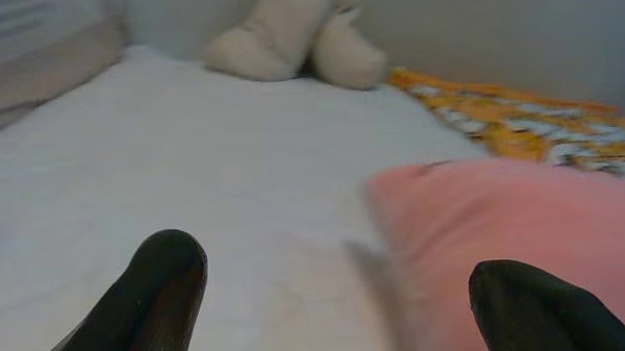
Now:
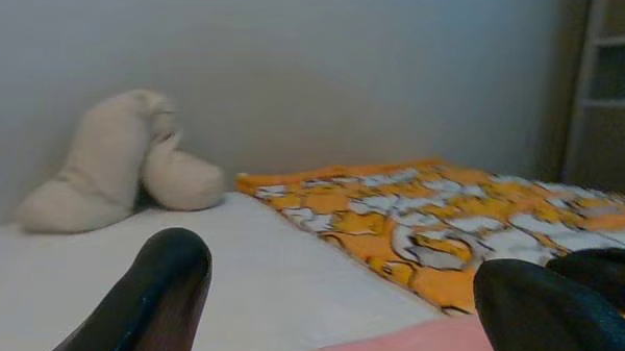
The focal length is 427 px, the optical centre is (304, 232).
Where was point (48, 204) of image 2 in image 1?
[233, 48]
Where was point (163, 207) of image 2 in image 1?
[321, 79]
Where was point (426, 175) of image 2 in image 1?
[591, 117]
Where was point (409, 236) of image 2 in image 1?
[563, 158]
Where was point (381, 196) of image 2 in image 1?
[539, 122]
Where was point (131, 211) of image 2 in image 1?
[297, 74]
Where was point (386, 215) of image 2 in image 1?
[541, 136]
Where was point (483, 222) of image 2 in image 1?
out of view
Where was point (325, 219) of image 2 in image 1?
[477, 124]
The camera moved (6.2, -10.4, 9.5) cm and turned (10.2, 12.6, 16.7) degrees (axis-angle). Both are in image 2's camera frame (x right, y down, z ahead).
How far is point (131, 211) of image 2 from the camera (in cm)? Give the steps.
Same point in image 1: (297, 74)
Lens distortion: small
Without the rotation = (297, 74) rotated by (-10.2, -12.6, -16.7) degrees = (170, 173)
Shift in x = 170 − 131 = 39 px
Pixels from centre = 170 − 304 = -134 px
Depth = (focal length × move right − pixels from centre × move ahead) / shift = (427 × 6.2 − (-134) × 9.5) / 39 = (2647.4 − (-1273)) / 39 = 3920.4 / 39 = 100.5 cm
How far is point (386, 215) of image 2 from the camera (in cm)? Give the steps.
Same point in image 1: (541, 136)
Lens distortion: small
Without the rotation = (541, 136) rotated by (-10.2, -12.6, -16.7) degrees = (403, 174)
Shift in y = 174 − 215 = -41 px
Pixels from centre = 174 − 232 = -58 px
Depth = (focal length × move down − pixels from centre × move ahead) / shift = (427 × (-10.4) − (-58) × 9.5) / (-41) = (-4440.8 − (-551)) / (-41) = -3889.8 / (-41) = 94.9 cm
